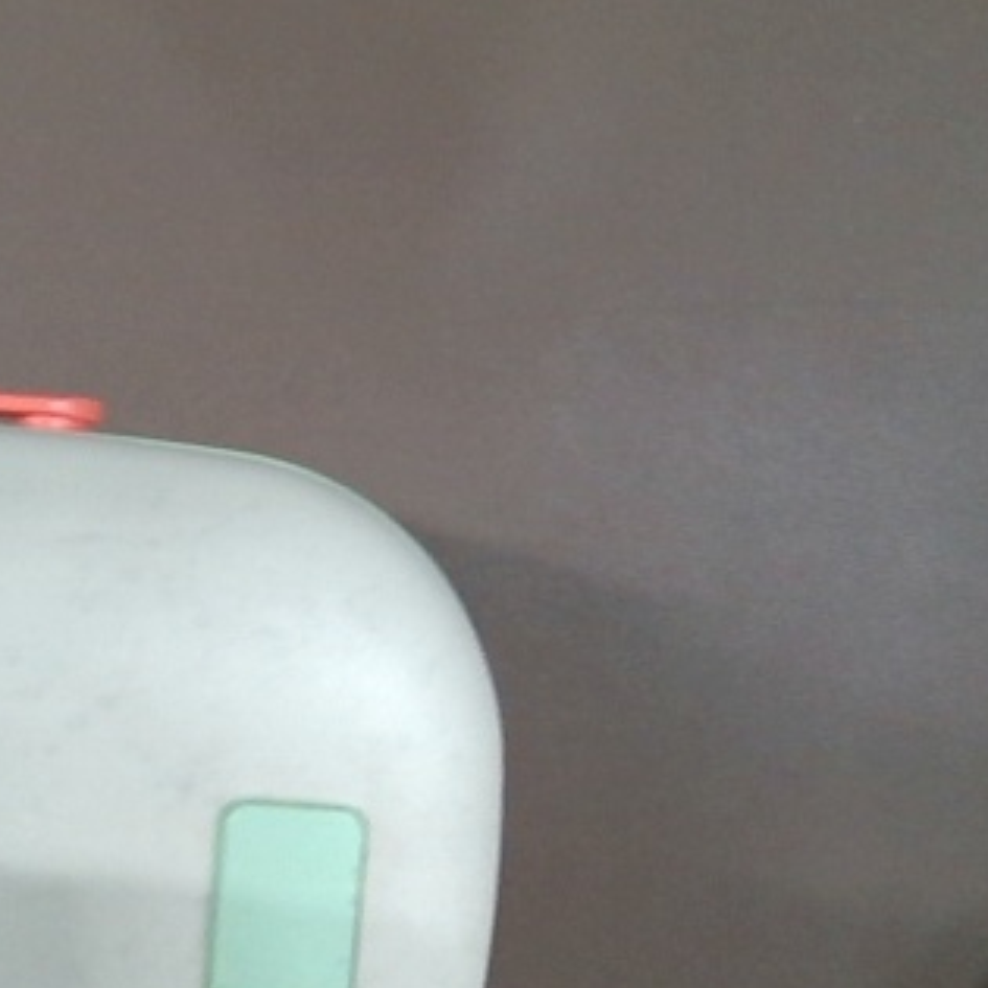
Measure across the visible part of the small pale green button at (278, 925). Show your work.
Real span ≈ 2.5 cm
Opposite edges: (211, 920), (355, 931)
Span in the image = √((355 - 211)² + (931 - 920)²) = 144 px
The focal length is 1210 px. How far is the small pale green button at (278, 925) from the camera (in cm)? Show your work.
Depth = focal length × real span / span in the image = 1210 × 2.5 / 144 = 21.0 cm
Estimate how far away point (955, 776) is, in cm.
39.2
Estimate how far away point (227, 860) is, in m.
0.210
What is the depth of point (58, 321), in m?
0.384
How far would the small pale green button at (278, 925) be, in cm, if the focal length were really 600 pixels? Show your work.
Depth = focal length × real span / span in the image = 600 × 2.5 / 144 = 10.4 cm
